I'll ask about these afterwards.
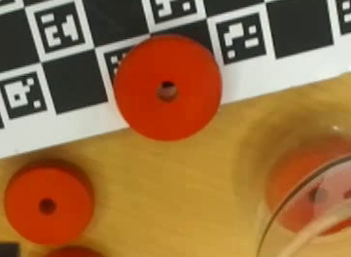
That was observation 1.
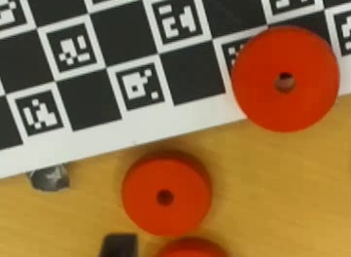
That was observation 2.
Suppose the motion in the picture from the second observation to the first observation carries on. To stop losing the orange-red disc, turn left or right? Left
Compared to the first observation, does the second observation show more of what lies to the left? Yes
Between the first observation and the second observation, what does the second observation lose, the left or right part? Right
